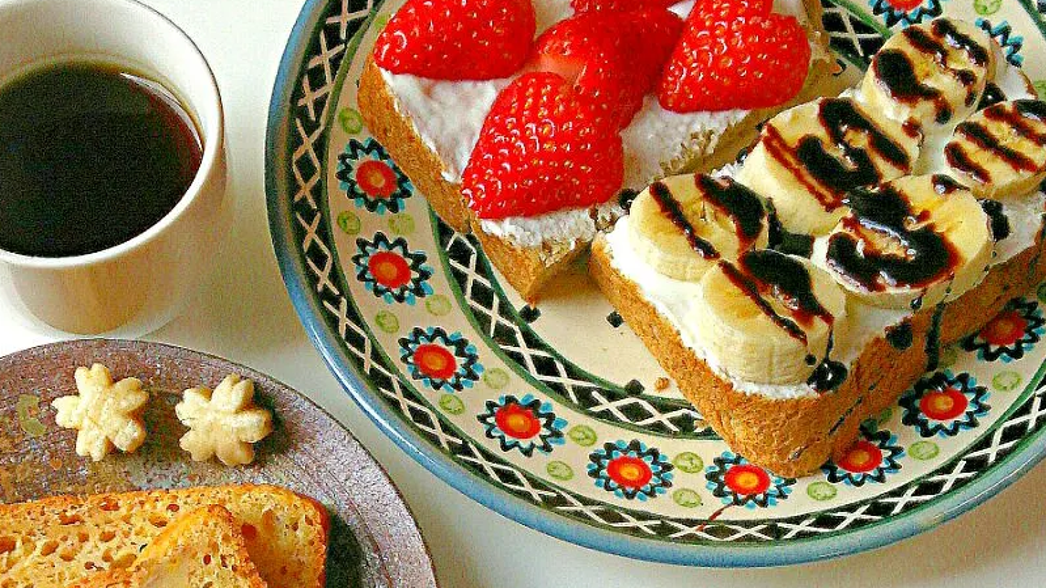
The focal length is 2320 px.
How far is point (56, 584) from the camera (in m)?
0.56
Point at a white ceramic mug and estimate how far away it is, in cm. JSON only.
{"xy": [12, 53], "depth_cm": 57.1}
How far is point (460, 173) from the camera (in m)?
0.60
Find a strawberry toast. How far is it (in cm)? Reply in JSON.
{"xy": [587, 71], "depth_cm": 59.4}
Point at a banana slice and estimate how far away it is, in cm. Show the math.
Location: (826, 159)
Endpoints: (749, 185), (919, 127)
Size in the image = sqrt((919 - 749)^2 + (185 - 127)^2) = 180 px
Physical size ≈ 4.5 cm
Distance from the camera = focal length * physical size / size in the image = 2320 * 4.5 / 180 = 58.0 cm
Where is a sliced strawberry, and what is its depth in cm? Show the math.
Location: (542, 152)
Endpoints: (461, 185), (613, 122)
Size in the image = sqrt((613 - 461)^2 + (185 - 122)^2) = 165 px
Physical size ≈ 4.1 cm
Distance from the camera = focal length * physical size / size in the image = 2320 * 4.1 / 165 = 57.6 cm
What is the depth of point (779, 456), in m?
0.58
